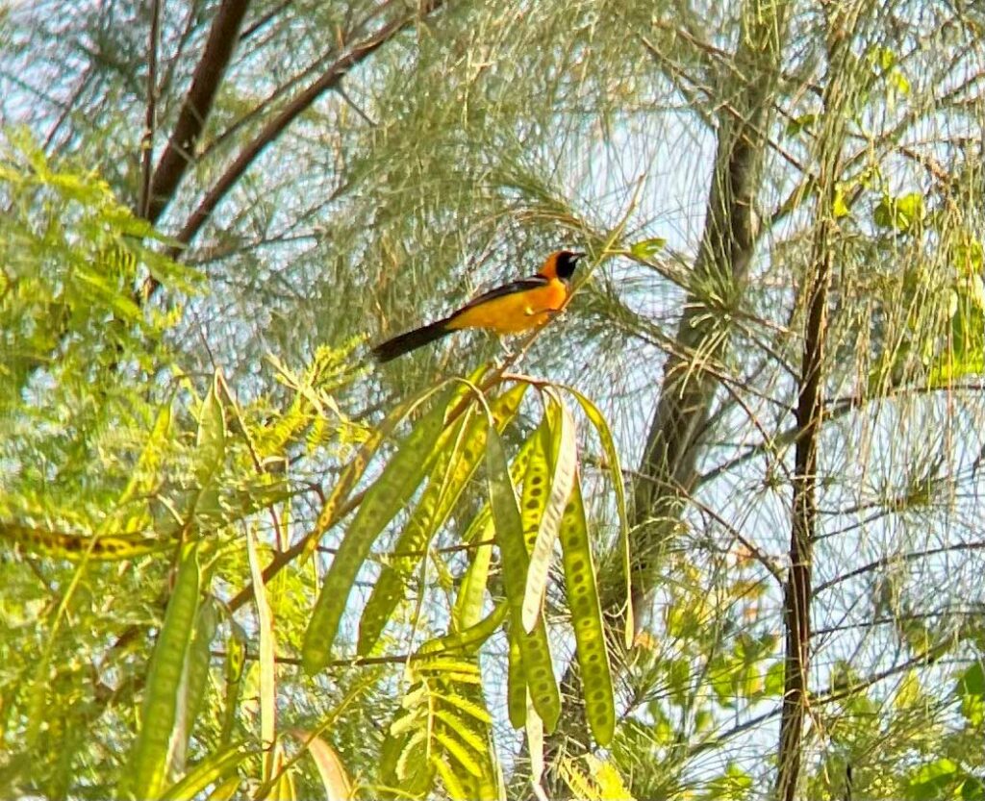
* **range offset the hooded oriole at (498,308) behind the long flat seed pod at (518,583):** 0.80 m
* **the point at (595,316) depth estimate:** 2.43 m
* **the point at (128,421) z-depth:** 1.64 m
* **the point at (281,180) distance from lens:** 2.72 m
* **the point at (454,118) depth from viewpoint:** 2.41 m
